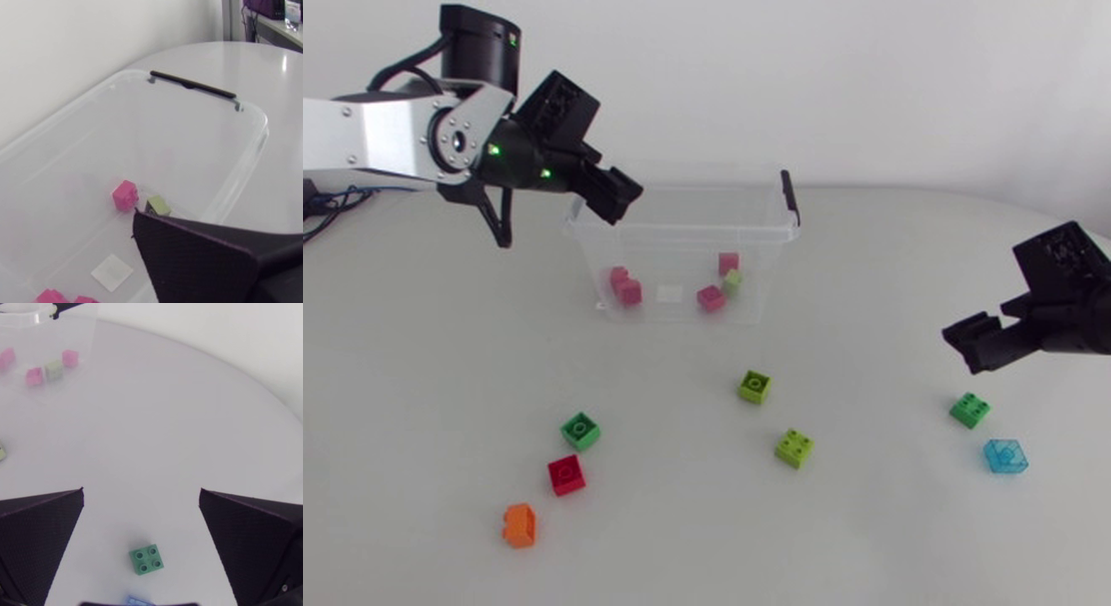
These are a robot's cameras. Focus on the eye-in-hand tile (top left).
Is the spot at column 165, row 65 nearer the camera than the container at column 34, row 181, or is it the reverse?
container at column 34, row 181

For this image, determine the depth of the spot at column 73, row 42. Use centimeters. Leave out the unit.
55.8

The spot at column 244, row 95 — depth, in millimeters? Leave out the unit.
594

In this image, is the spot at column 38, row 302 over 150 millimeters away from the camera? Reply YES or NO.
YES

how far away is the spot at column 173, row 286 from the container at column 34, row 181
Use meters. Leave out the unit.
0.209

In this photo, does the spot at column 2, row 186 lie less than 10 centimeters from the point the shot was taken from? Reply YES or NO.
NO

